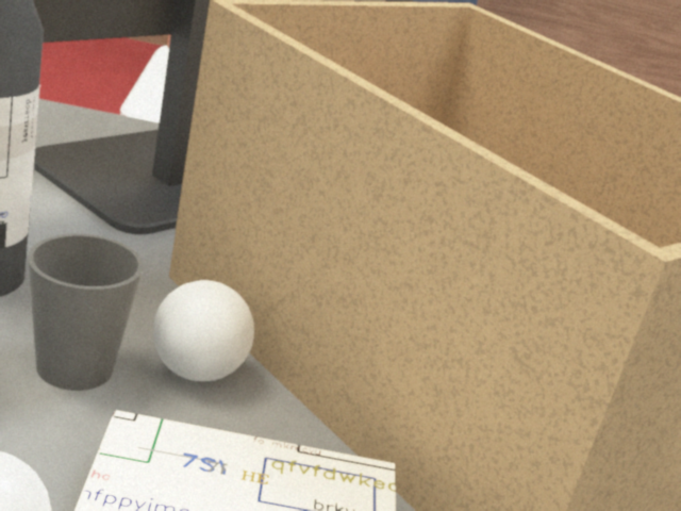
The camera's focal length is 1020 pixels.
[INFO] the ball at (203, 330) depth from viewpoint: 641 mm
[INFO] the cup at (79, 313) distance from viewpoint: 608 mm
[INFO] measured depth of the point at (416, 369): 590 mm
[INFO] camera depth of the point at (679, 300): 484 mm
